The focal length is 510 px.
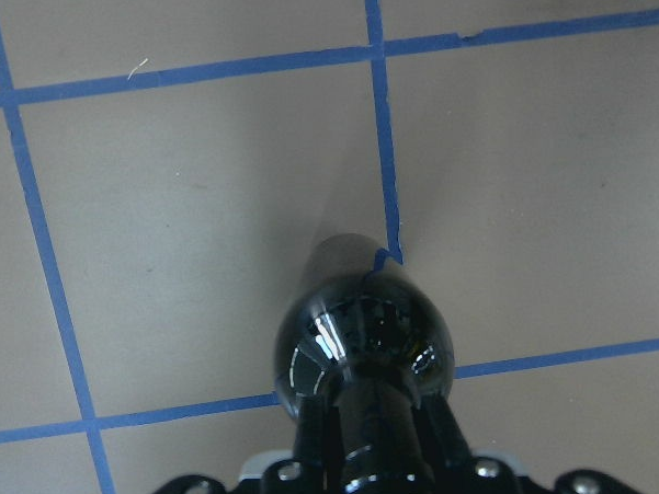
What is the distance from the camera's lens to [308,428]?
13.7cm

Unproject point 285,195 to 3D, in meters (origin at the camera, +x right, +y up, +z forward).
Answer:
(-0.030, 0.036, 0.350)

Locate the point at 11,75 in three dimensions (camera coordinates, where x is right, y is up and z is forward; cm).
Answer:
(-20.3, 11.0, 32.4)

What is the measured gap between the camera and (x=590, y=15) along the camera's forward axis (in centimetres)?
33.1

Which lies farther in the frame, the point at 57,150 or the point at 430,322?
the point at 57,150

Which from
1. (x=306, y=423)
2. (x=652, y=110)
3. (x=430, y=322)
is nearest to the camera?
(x=306, y=423)

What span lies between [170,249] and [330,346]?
0.207 metres

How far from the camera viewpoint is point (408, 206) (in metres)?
0.355

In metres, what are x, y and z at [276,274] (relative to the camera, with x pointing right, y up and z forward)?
(-0.038, -0.020, 0.363)

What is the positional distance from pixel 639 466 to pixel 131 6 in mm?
514

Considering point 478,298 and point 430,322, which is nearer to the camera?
point 430,322

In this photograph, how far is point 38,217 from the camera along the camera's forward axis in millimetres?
346

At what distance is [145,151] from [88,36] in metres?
0.078

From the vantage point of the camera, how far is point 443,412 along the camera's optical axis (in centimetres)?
14.5

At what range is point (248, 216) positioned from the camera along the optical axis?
0.352 m

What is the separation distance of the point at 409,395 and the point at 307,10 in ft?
0.850

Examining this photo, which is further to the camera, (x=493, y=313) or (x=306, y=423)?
(x=493, y=313)

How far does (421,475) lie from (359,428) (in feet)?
0.073

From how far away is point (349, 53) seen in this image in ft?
1.083

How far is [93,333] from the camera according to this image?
36.7cm

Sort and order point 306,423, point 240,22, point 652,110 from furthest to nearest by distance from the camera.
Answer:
point 652,110, point 240,22, point 306,423

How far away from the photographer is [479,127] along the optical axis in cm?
34.5

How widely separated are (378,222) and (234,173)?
106mm
